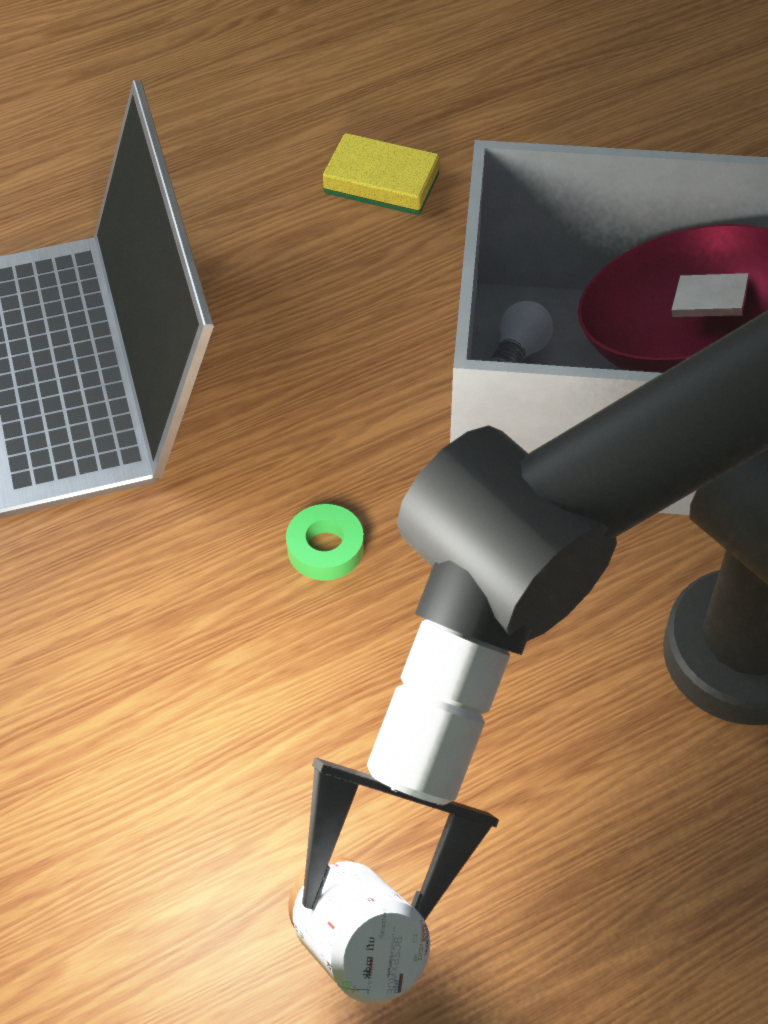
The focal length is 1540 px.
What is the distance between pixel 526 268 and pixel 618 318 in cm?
12.4

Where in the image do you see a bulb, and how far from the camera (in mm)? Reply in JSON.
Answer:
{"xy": [523, 332], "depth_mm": 1378}

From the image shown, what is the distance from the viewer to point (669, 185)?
1.345 metres

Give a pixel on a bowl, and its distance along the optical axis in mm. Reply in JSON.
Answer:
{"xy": [649, 290], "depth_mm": 1380}

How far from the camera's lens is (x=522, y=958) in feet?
3.589

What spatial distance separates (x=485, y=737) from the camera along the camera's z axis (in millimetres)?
1194

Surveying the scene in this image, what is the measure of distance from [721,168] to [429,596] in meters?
0.550

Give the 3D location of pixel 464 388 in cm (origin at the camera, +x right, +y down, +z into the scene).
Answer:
(6.3, -9.7, 120.7)

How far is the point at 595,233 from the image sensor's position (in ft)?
4.595

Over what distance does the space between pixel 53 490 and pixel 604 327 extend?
0.497 m

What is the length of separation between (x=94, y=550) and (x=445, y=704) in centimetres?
43.8

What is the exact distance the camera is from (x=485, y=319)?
144.1 centimetres

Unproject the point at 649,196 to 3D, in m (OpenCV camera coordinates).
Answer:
(0.234, -0.278, 1.358)

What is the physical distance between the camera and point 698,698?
119.5cm

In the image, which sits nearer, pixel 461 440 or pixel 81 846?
pixel 461 440

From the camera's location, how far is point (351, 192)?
1.529 metres

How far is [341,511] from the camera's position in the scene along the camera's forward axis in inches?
51.02

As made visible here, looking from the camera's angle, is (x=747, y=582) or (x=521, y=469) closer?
(x=521, y=469)

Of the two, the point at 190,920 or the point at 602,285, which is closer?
the point at 190,920
